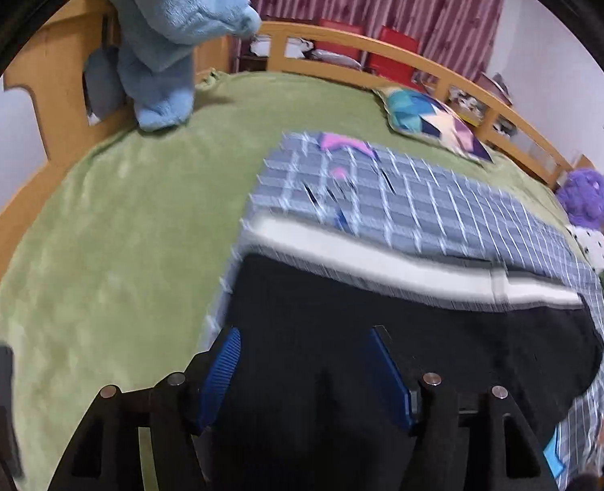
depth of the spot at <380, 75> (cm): 136
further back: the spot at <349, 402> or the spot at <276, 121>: spot at <276, 121>
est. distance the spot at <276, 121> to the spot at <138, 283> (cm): 44
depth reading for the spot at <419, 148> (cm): 56
